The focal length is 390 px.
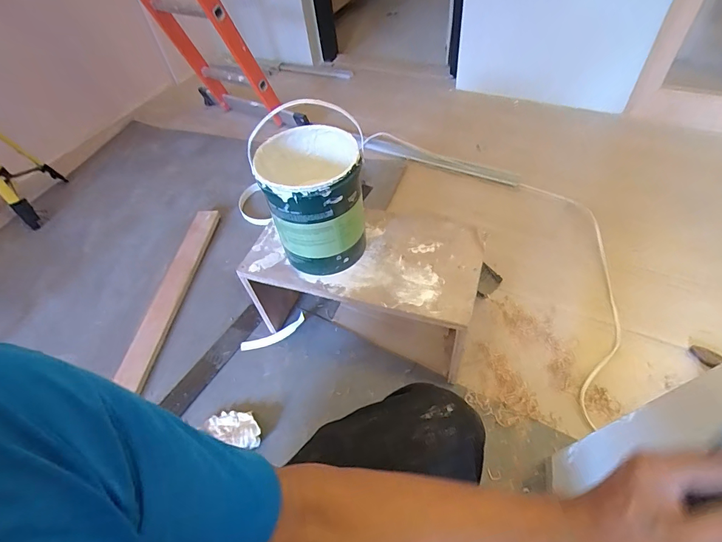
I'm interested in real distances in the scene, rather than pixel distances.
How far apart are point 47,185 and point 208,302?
0.800 meters

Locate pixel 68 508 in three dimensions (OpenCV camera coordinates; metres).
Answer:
(-0.131, 0.107, 0.176)

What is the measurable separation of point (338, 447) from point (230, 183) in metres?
1.008

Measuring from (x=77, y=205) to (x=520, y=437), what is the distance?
1466 mm

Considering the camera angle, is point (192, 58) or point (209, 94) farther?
point (209, 94)

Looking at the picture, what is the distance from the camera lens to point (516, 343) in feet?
2.882

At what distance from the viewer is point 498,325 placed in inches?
35.96

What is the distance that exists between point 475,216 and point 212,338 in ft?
2.599

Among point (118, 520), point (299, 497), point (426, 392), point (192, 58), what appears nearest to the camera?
point (118, 520)

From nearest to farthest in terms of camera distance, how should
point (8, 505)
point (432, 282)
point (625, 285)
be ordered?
1. point (8, 505)
2. point (432, 282)
3. point (625, 285)

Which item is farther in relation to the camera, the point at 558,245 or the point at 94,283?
the point at 94,283

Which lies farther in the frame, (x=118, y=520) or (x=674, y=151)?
(x=674, y=151)

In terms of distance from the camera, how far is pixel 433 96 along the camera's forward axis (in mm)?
1533

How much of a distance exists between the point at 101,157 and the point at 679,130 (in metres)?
1.942

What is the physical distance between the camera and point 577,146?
1.292 metres

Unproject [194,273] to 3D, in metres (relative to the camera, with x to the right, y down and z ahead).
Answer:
(-0.448, 0.007, 1.057)

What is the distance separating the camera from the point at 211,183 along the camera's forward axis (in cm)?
125.3

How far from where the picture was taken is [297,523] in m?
0.334

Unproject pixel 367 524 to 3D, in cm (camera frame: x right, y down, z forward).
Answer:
(0.6, 22.2, 34.5)

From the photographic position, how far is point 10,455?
166 mm

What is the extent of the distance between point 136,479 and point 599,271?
3.390 ft

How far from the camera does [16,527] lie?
0.160 m

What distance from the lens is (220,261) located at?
107.7 cm
